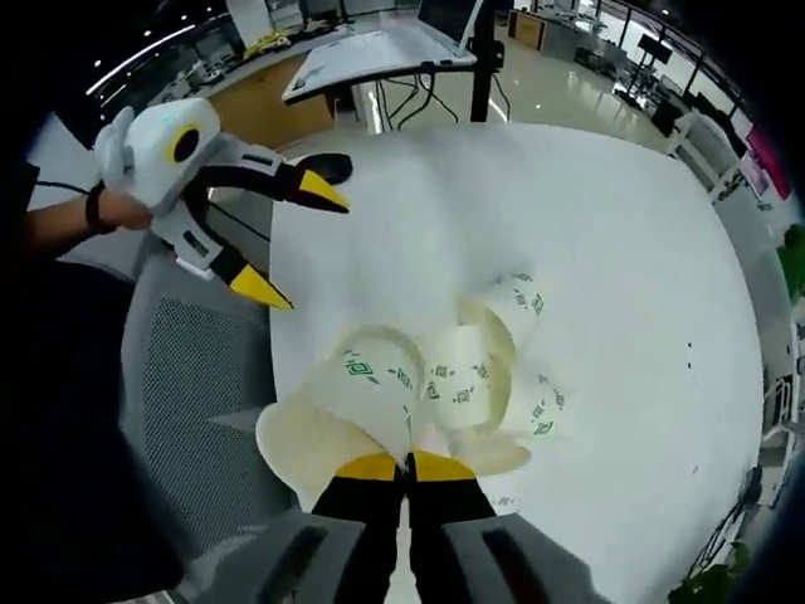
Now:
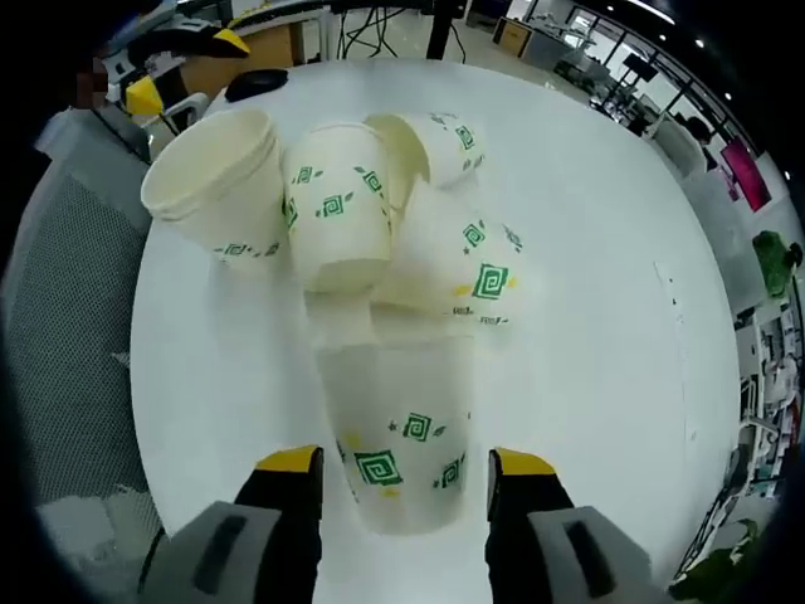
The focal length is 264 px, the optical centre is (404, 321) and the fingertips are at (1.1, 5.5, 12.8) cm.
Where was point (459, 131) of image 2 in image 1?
[534, 302]
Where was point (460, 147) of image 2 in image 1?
[534, 315]
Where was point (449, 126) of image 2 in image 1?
[528, 301]
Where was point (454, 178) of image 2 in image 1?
[529, 333]
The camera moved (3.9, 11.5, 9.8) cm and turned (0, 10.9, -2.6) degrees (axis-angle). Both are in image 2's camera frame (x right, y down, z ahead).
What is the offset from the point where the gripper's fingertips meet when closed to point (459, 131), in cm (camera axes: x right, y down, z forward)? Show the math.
Match in image 1: (534, 302)
Lens distortion: too large to triangulate
Estimated depth: about 14.0 cm
Right of the camera: about 3.7 cm
Down from the camera: about -12.7 cm
Offset = (right, down, depth) - fingertips = (3.7, -12.7, 14.0) - (1.1, 5.5, 12.8) = (2.6, -18.2, 1.2) cm
Is that point where the fingertips would close? no
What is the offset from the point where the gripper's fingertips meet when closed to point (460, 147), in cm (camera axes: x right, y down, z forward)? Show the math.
Match in image 1: (534, 315)
Lens distortion: too large to triangulate
Estimated depth: about 14.2 cm
Right of the camera: about 3.7 cm
Down from the camera: about -11.3 cm
Offset = (right, down, depth) - fingertips = (3.7, -11.3, 14.2) - (1.1, 5.5, 12.8) = (2.6, -16.8, 1.4) cm
Is that point where the fingertips would close? no
